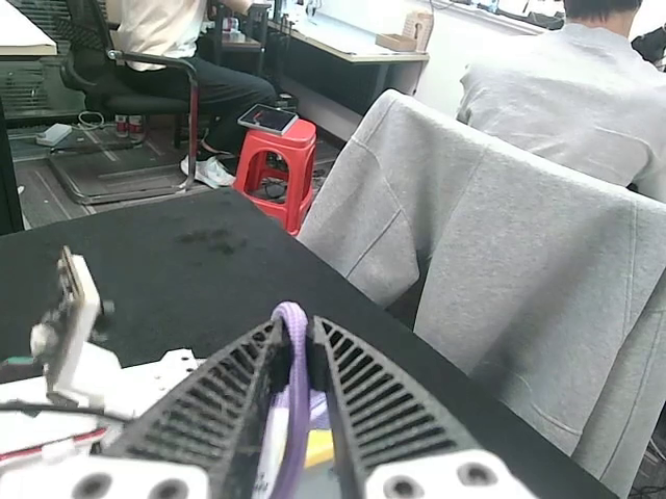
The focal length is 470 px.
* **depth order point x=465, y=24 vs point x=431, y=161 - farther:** point x=465, y=24
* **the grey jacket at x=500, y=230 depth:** 655mm
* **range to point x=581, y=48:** 897mm
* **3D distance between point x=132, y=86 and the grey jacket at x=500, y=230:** 1735mm
